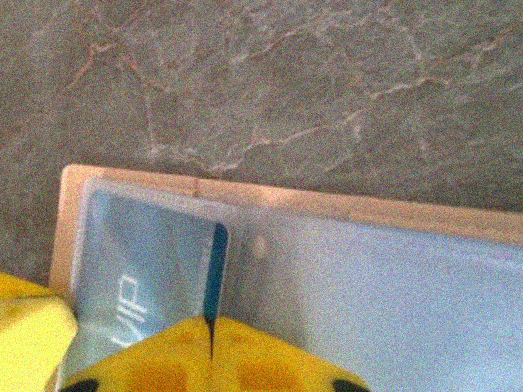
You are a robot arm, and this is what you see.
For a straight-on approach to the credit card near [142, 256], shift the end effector 0.02m to the left and 0.01m up.
